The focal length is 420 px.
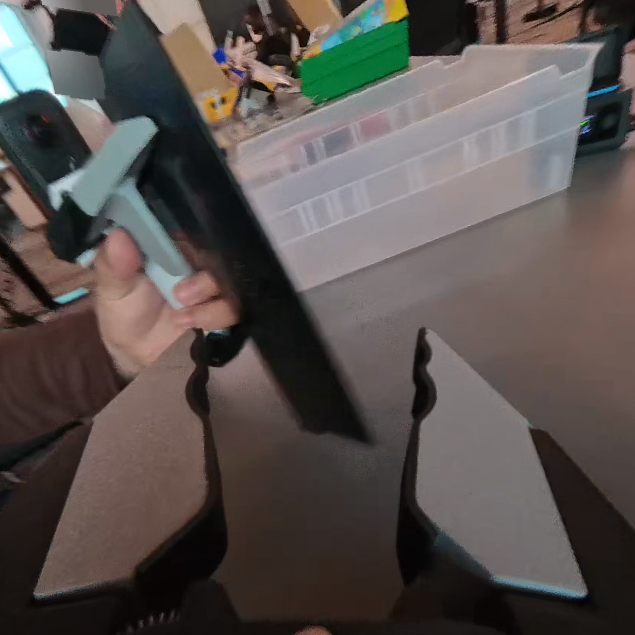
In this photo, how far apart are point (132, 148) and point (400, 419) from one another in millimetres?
185

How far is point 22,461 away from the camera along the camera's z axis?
445mm

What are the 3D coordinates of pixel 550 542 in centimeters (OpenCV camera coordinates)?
(3.7, 3.6, 6.3)

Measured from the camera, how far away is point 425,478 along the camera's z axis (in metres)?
0.075

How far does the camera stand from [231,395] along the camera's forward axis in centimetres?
30.2

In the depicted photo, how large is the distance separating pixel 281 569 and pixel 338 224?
269 mm

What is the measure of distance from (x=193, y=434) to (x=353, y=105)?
0.502 m

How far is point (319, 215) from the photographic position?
35.5 centimetres

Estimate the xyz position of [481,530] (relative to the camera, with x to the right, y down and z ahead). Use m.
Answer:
(0.027, 0.035, 0.065)

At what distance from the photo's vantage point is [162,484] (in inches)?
2.84

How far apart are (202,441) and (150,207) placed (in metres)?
0.154

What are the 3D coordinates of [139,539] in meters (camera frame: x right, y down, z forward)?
(-0.028, 0.036, 0.062)

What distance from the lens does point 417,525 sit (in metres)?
0.067

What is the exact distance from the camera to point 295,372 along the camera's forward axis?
18.7cm

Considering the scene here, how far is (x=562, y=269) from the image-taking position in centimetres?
29.9

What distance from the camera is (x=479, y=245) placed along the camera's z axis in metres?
0.360
